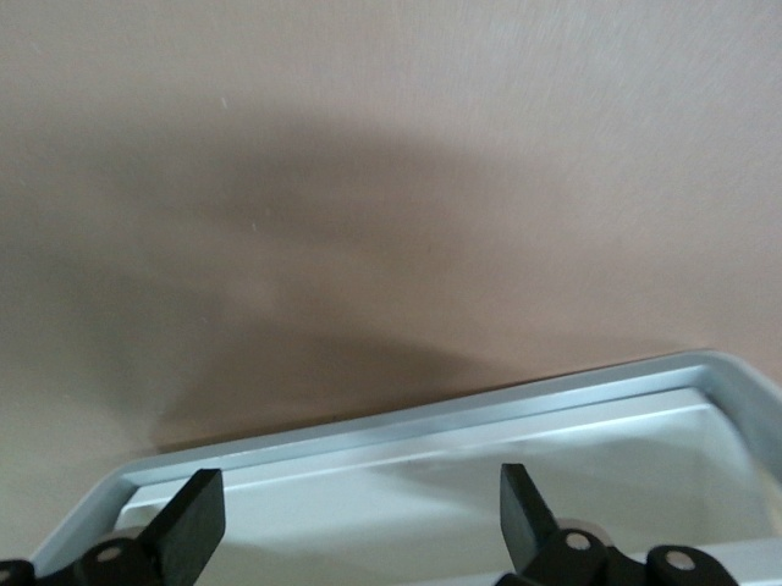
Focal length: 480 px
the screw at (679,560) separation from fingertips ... 10 cm
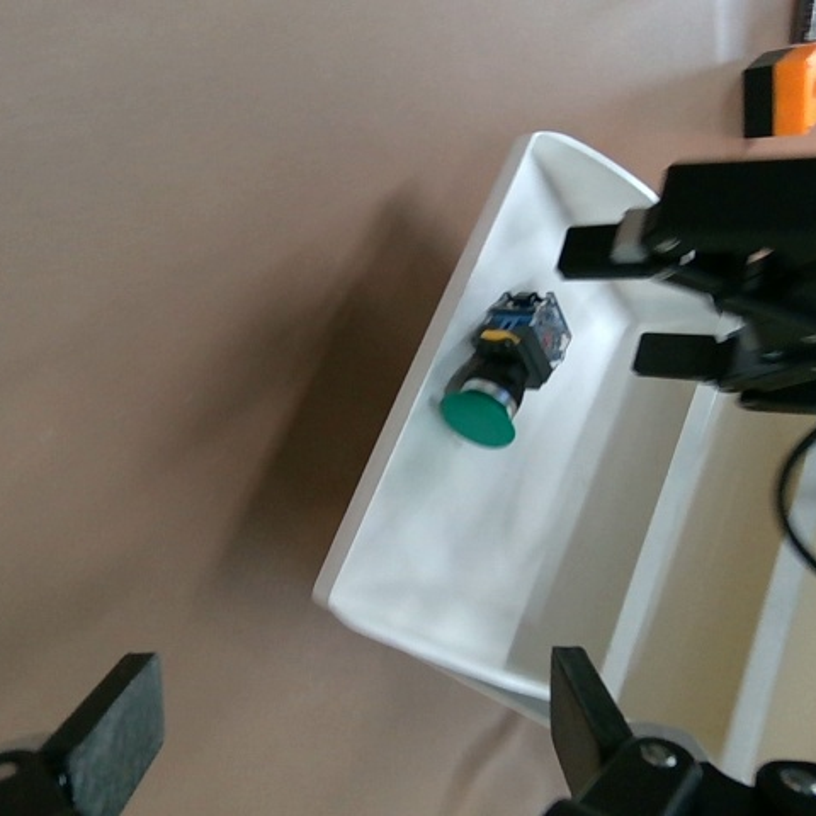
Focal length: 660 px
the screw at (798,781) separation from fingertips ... 10 cm
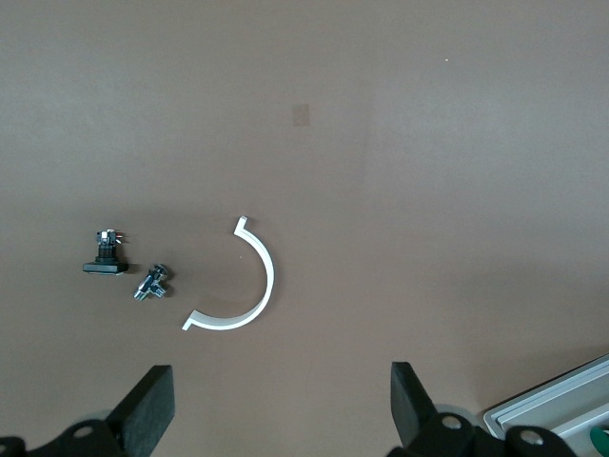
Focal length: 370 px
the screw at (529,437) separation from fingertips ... 10 cm
